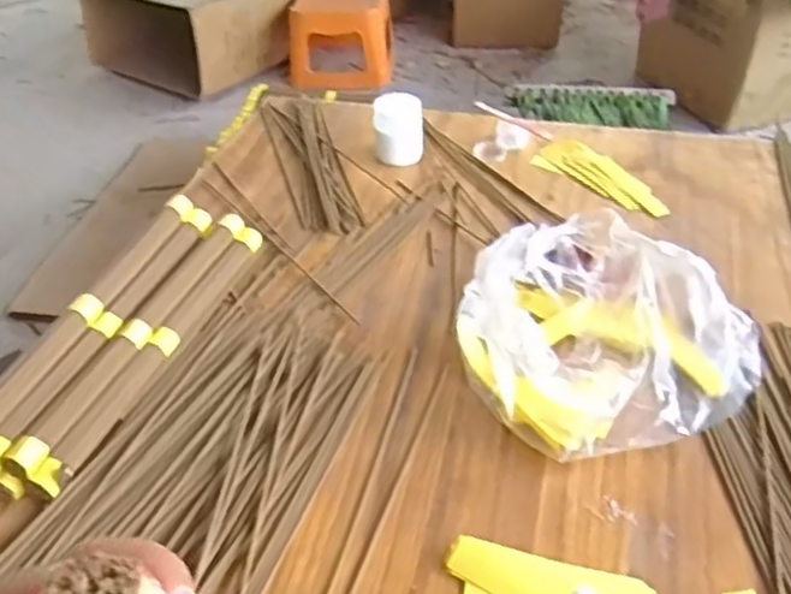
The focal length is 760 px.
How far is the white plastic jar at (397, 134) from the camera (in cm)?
88.5
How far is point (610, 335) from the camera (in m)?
0.578
